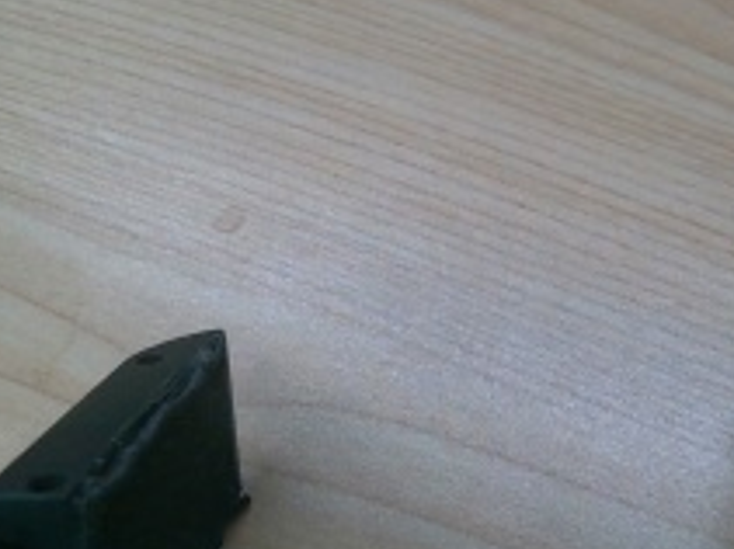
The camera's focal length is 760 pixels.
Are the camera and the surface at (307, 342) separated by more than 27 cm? Nope.
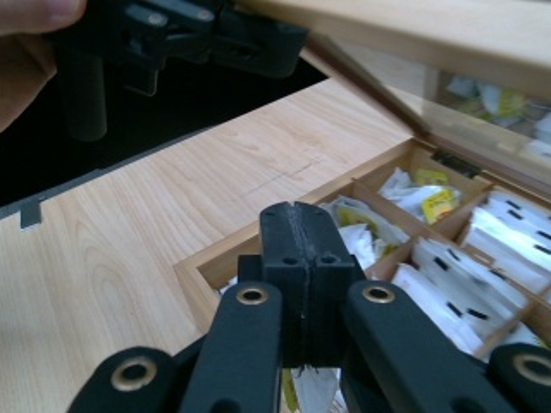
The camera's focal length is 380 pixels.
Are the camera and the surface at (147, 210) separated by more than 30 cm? Yep.
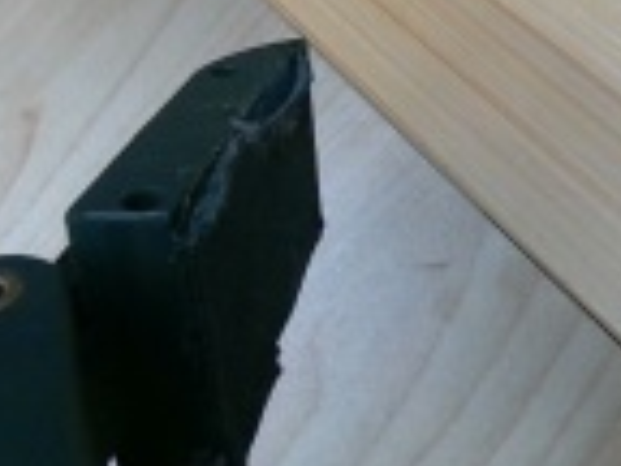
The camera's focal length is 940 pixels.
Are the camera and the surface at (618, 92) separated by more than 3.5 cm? Yep.
